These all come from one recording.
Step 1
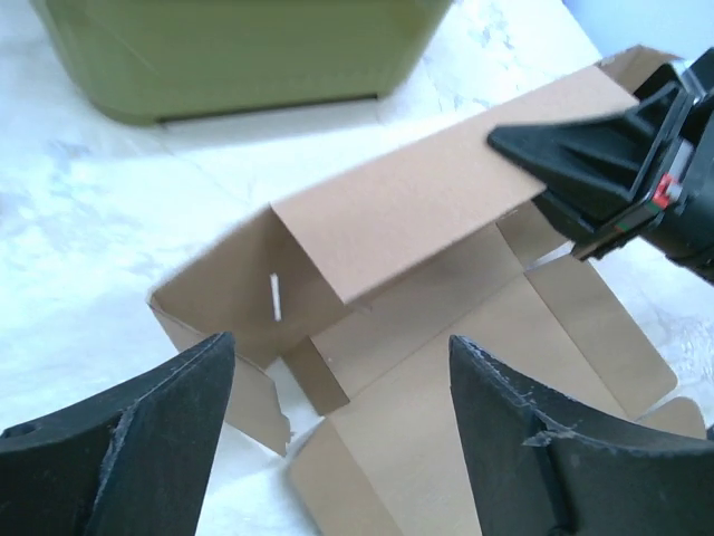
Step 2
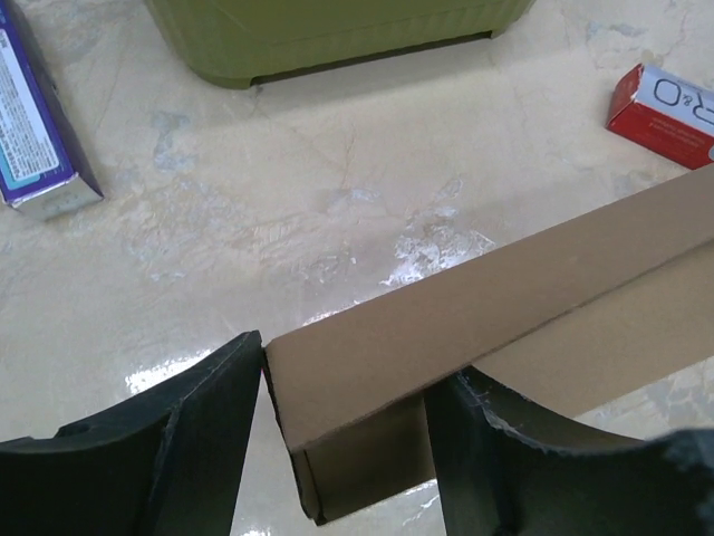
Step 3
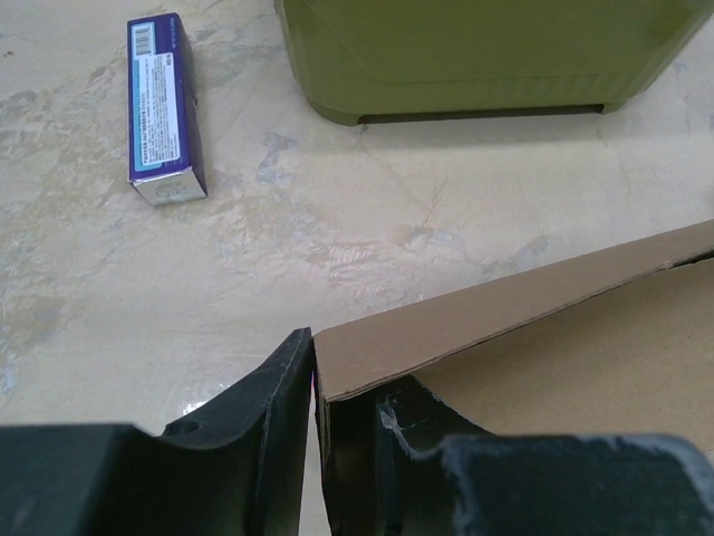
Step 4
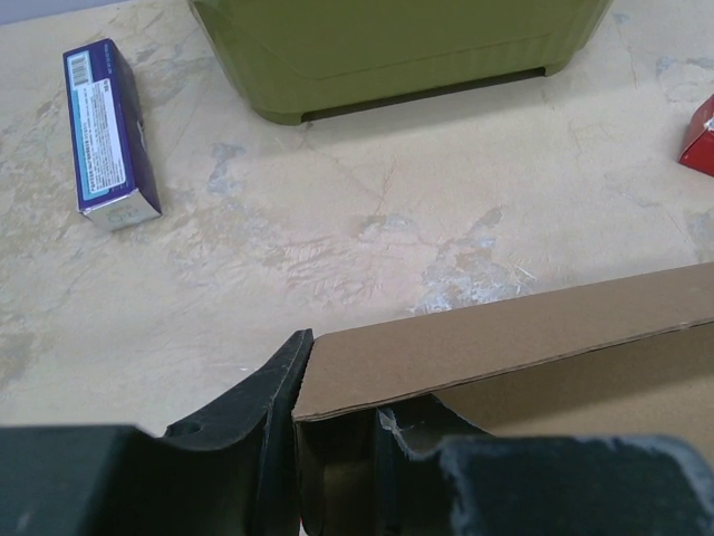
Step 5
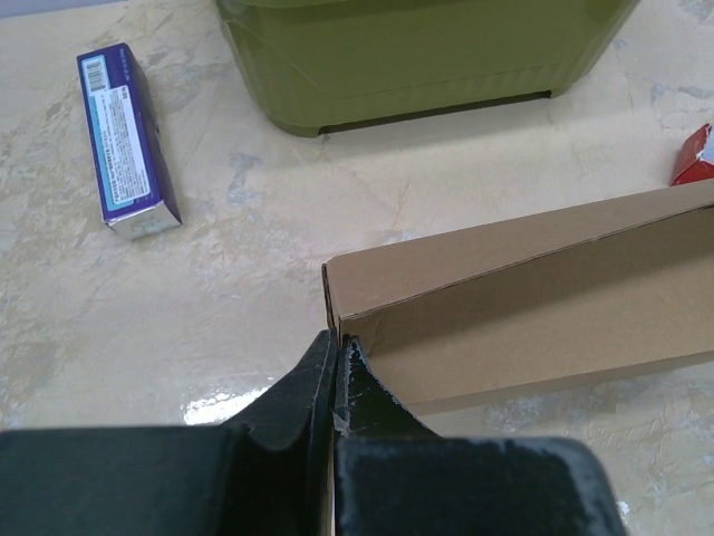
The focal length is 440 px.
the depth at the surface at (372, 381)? 3.9 in
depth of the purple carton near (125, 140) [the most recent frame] 14.5 in
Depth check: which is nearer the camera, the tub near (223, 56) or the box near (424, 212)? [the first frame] The box
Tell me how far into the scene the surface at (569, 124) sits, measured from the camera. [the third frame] 16.1 in
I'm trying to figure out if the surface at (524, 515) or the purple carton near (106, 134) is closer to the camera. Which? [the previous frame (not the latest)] The surface at (524, 515)
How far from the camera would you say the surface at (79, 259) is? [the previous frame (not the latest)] 14.4 in
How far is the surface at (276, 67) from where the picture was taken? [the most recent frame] 12.8 in
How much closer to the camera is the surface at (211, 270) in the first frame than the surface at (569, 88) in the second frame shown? 7.9 in
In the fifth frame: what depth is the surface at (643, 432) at 12.7 in
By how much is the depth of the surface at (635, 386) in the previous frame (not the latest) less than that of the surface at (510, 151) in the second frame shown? 8.6 in
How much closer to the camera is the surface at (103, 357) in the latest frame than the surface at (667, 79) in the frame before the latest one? 2.4 in
